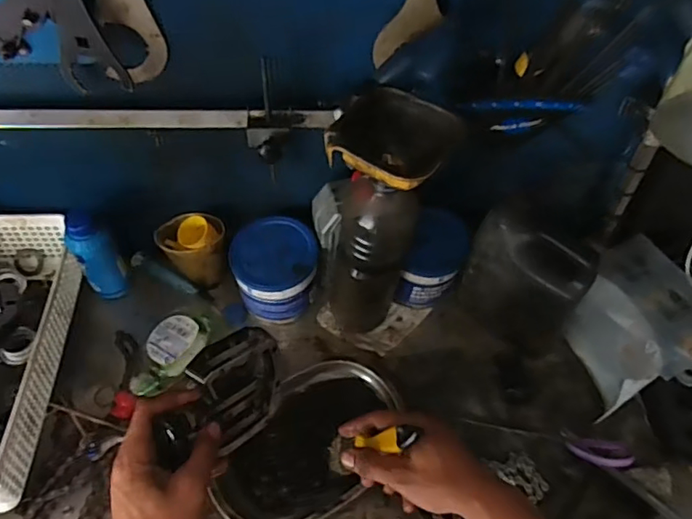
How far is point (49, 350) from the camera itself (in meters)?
0.595

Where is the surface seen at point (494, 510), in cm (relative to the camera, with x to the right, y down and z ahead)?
(12.3, 20.8, 45.4)

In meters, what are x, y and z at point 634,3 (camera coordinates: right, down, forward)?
(0.217, -0.192, 0.412)

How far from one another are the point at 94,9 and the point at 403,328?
18.85 inches

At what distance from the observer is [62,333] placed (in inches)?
24.84

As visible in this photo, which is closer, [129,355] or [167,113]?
[167,113]

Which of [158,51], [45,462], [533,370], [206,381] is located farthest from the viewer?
[533,370]

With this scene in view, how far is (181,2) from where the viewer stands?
1.575ft

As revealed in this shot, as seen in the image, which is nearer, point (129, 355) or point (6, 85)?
point (6, 85)

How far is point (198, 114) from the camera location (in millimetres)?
548

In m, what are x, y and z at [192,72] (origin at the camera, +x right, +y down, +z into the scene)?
(-0.148, -0.180, 0.528)

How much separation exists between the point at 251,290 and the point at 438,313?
9.98 inches

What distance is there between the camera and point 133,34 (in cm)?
49.7

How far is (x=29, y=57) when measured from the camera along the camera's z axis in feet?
1.611

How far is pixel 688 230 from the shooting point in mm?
660

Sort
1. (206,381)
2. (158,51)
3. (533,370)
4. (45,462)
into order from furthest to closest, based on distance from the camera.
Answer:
(533,370)
(45,462)
(158,51)
(206,381)

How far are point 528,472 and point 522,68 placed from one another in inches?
16.46

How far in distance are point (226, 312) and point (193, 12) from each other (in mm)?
352

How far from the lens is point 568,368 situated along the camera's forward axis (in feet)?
2.177

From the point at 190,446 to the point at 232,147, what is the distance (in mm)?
363

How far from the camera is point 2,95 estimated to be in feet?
1.817

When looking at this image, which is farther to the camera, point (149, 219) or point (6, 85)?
point (149, 219)

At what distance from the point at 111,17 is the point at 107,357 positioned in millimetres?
396
